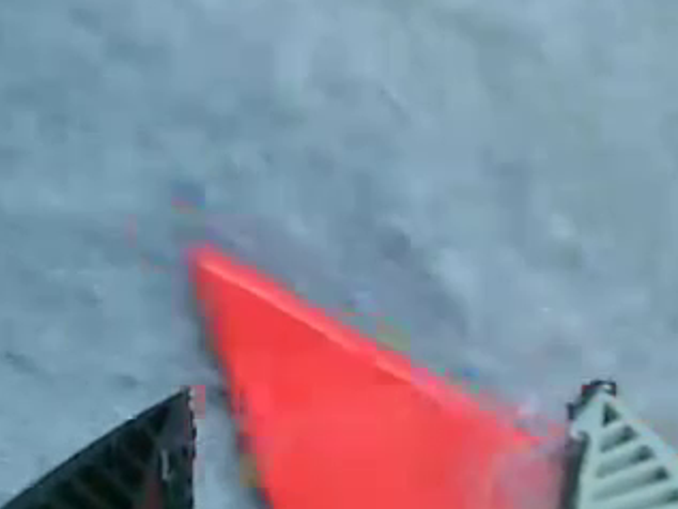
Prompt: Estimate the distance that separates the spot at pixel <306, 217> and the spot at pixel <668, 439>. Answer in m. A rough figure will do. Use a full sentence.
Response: The distance of the spot at pixel <306, 217> from the spot at pixel <668, 439> is about 0.06 m.

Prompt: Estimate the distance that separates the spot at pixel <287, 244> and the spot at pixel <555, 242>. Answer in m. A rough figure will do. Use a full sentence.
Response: The distance of the spot at pixel <287, 244> from the spot at pixel <555, 242> is about 0.04 m.

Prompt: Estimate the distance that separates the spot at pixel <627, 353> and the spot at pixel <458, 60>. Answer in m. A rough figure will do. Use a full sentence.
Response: The distance of the spot at pixel <627, 353> from the spot at pixel <458, 60> is about 0.05 m.

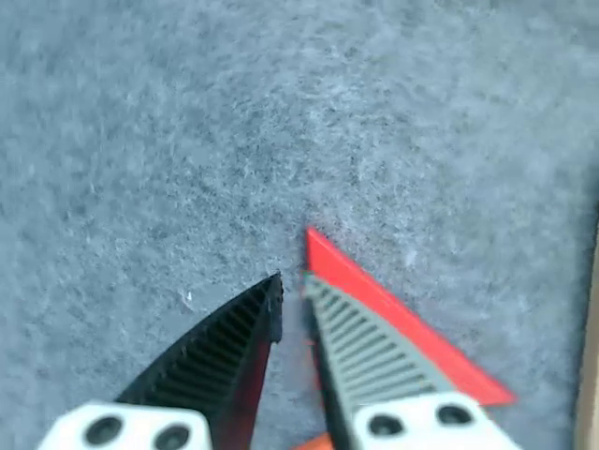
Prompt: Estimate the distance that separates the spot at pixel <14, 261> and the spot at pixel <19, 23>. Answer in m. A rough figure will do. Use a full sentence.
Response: The distance of the spot at pixel <14, 261> from the spot at pixel <19, 23> is about 0.09 m.

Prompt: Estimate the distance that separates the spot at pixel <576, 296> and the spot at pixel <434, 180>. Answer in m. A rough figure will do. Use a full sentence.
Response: The distance of the spot at pixel <576, 296> from the spot at pixel <434, 180> is about 0.07 m.

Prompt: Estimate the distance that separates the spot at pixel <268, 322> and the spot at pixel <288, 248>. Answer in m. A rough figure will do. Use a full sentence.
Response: The distance of the spot at pixel <268, 322> from the spot at pixel <288, 248> is about 0.04 m.

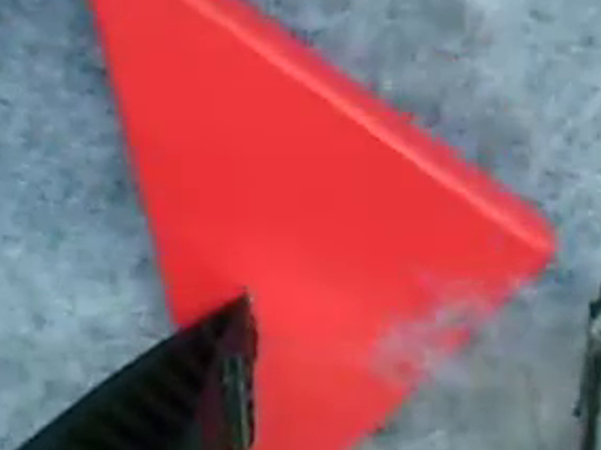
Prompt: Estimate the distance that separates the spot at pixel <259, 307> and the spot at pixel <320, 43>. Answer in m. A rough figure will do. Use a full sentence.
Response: The distance of the spot at pixel <259, 307> from the spot at pixel <320, 43> is about 0.03 m.

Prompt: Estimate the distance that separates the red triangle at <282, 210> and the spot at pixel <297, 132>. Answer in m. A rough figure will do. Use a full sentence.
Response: The distance of the red triangle at <282, 210> from the spot at pixel <297, 132> is about 0.01 m.

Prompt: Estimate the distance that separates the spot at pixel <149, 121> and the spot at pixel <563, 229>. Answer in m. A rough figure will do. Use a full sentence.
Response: The distance of the spot at pixel <149, 121> from the spot at pixel <563, 229> is about 0.05 m.

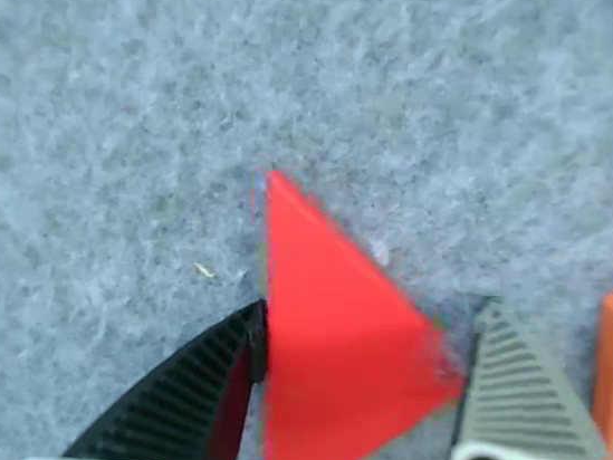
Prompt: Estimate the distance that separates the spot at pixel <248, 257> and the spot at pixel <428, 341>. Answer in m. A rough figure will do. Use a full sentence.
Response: The distance of the spot at pixel <248, 257> from the spot at pixel <428, 341> is about 0.05 m.

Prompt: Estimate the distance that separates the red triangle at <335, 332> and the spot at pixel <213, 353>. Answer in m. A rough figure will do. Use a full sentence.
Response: The distance of the red triangle at <335, 332> from the spot at pixel <213, 353> is about 0.03 m.

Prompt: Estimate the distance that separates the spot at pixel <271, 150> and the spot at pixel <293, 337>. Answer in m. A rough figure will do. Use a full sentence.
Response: The distance of the spot at pixel <271, 150> from the spot at pixel <293, 337> is about 0.05 m.

